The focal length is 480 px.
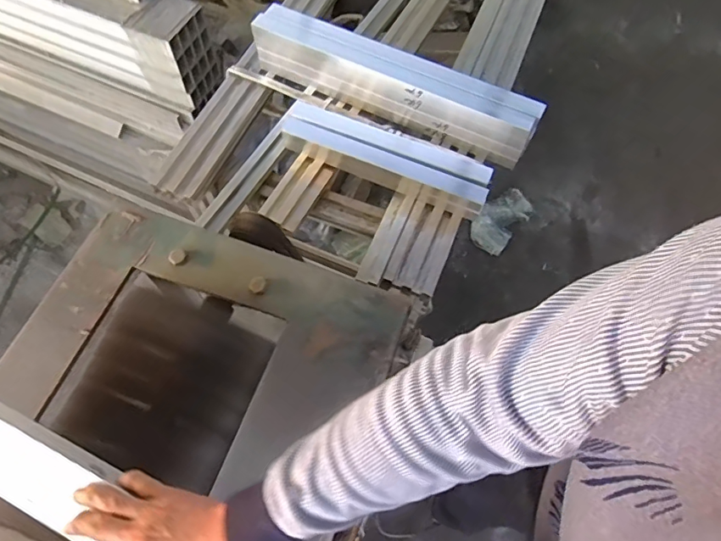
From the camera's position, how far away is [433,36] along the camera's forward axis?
56.99 inches

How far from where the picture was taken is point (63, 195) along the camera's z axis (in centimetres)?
150.8

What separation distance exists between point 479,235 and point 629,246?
0.587 metres

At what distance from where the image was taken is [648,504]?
244 millimetres

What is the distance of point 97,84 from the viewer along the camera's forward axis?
142.6 cm

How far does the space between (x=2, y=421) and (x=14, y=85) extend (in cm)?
140.6

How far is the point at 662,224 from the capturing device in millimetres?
1720

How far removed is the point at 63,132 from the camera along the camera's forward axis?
1487 millimetres

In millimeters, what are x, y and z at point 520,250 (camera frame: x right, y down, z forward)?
(531, -66, 1600)

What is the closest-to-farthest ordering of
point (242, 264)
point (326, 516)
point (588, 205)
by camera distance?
1. point (326, 516)
2. point (242, 264)
3. point (588, 205)

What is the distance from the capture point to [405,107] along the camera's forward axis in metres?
1.012

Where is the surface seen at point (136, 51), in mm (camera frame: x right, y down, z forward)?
(-582, -569, 1251)

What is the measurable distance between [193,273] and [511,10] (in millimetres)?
1032

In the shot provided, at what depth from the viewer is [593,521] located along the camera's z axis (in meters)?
0.278

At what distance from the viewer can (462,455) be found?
373mm

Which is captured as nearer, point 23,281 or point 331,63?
point 331,63

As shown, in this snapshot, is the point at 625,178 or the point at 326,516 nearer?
the point at 326,516

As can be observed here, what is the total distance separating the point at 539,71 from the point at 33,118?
68.46 inches

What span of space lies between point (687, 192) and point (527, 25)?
956mm

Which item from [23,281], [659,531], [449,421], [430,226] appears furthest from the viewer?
[23,281]

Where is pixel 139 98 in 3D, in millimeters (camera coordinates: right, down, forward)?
(-643, -500, 1404)

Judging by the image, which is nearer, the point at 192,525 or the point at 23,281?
the point at 192,525

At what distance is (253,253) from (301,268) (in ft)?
0.246
